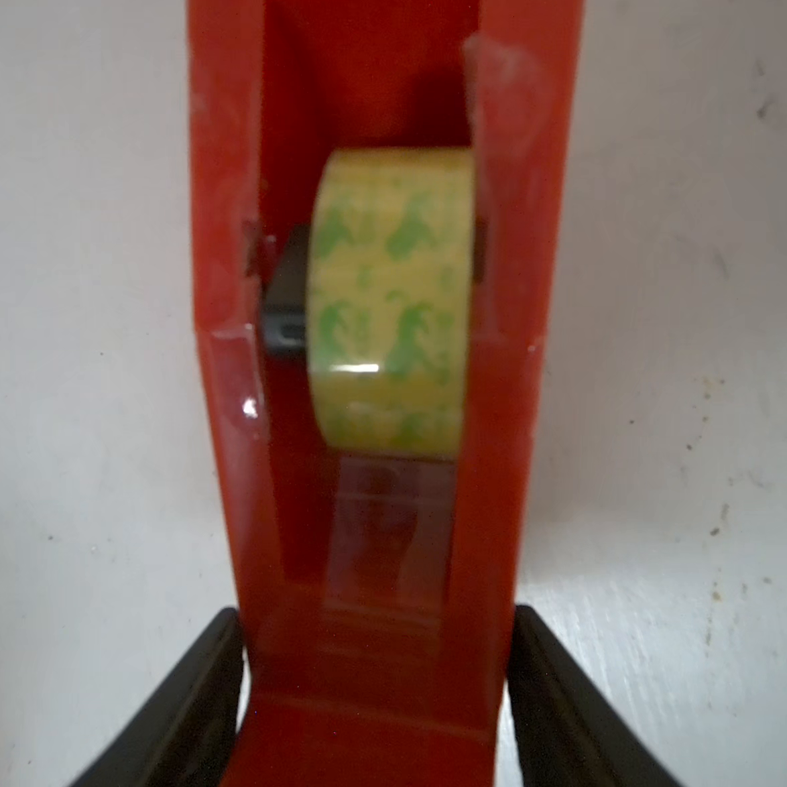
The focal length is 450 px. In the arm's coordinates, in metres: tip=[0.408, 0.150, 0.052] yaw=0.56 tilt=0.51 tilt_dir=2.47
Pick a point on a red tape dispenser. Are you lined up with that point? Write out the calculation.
Red tape dispenser: pixel (223, 194)
Spot straight below the gripper: (391, 562)
Gap right in the picture ≈ -0.015 m
Gap up in the picture ≈ 0.076 m
Picture right, in the arm's axes = (cos(yaw), sin(yaw)) = (cos(0.56), sin(0.56)) = (0.847, 0.531)
Picture up, in the arm's axes = (-sin(yaw), cos(yaw)) = (-0.531, 0.847)
Move = gap right * picture right + gap up * picture up = -0.015 * (0.847, 0.531) + 0.076 * (-0.531, 0.847) = (-0.053, 0.056) m
New position = tip + move = (0.408, 0.150) + (-0.053, 0.056) = (0.355, 0.206) m
Length of the move = sqrt((-0.053)^2 + 0.056^2) = 0.077 m
Lined up (within 0.02 m)? 0.077 >= 0.02, so no
